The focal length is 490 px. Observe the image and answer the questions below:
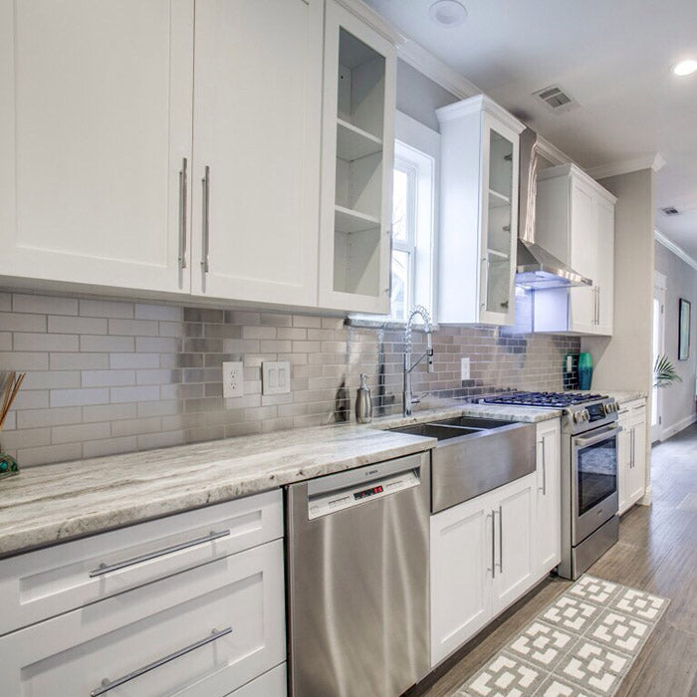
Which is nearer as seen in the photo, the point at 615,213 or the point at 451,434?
the point at 451,434

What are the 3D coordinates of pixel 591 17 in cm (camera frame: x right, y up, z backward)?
(117, 160, -234)

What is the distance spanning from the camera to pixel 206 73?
1405 millimetres

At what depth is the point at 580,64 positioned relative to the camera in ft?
8.93

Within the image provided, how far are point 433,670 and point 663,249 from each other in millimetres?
6939

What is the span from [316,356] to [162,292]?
3.01ft

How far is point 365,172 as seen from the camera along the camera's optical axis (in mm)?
2105

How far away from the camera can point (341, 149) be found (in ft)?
6.94

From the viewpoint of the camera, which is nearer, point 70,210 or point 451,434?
point 70,210

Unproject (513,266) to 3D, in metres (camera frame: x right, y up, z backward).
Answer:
(0.99, 0.50, -2.93)

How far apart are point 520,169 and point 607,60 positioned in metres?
0.71

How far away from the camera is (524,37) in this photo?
248 cm

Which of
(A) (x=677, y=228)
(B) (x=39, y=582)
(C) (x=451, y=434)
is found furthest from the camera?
(A) (x=677, y=228)

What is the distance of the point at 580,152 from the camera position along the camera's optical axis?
3.99 meters

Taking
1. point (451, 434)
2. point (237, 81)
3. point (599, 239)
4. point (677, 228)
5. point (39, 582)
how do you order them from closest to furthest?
point (39, 582) < point (237, 81) < point (451, 434) < point (599, 239) < point (677, 228)

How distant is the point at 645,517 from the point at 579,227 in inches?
90.4

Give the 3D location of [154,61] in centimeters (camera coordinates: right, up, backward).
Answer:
(-52, 77, -129)

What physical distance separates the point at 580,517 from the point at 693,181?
12.4 ft

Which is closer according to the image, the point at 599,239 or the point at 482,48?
the point at 482,48

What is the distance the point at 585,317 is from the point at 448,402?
1.66 meters

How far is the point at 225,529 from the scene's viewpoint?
3.90ft

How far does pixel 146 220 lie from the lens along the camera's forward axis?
4.25ft

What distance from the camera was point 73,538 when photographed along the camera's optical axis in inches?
37.3
